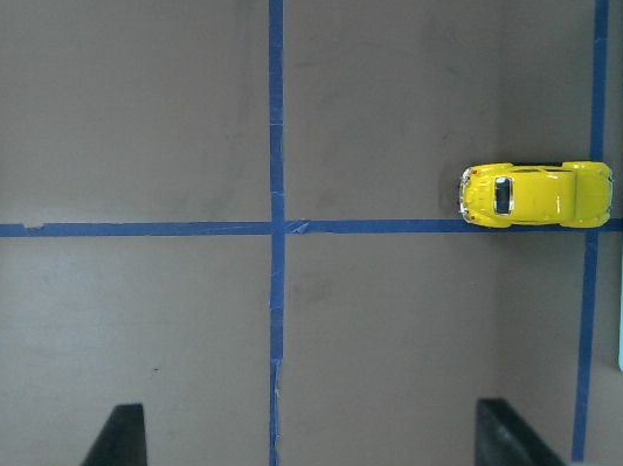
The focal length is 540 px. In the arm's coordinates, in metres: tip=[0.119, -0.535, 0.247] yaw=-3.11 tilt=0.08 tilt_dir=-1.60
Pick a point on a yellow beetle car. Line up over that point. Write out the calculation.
Yellow beetle car: pixel (502, 194)
Where the gripper would land: (282, 281)
Gap right in the image ≈ 0.153 m
Gap up in the image ≈ 0.063 m
Image right, in the arm's axes = (cos(yaw), sin(yaw)) = (cos(-3.11), sin(-3.11)) = (-1.000, -0.032)
Image up, in the arm's axes = (-sin(yaw), cos(yaw)) = (0.032, -1.000)
Move = gap right × image right + gap up × image up = 0.153 × (-1.000, -0.032) + 0.063 × (0.032, -1.000) = (-0.151, -0.068) m
Goal = tip + move = (0.119, -0.535) + (-0.151, -0.068) = (-0.032, -0.603) m
Length of the move = √((-0.151)² + (-0.068)²) = 0.166 m
Lined up before moving (within 0.02 m)? 0.166 ≥ 0.02, so no
